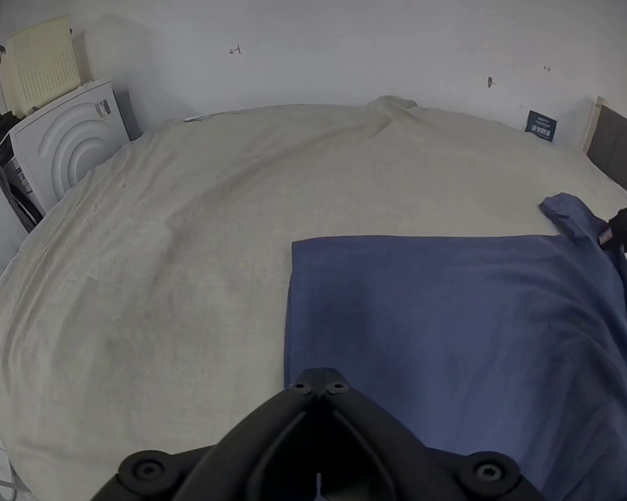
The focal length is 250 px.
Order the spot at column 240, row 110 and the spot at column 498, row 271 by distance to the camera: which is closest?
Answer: the spot at column 498, row 271
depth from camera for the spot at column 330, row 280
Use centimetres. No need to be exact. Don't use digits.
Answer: twenty-three centimetres
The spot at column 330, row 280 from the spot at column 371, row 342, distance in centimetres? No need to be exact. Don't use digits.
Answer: seven centimetres
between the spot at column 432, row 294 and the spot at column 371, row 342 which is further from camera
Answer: the spot at column 432, row 294
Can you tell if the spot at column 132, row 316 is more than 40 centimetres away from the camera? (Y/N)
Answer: N
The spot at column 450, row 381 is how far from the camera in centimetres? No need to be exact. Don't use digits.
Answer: fifteen centimetres
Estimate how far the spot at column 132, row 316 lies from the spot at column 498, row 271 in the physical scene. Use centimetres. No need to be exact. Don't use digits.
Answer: forty centimetres
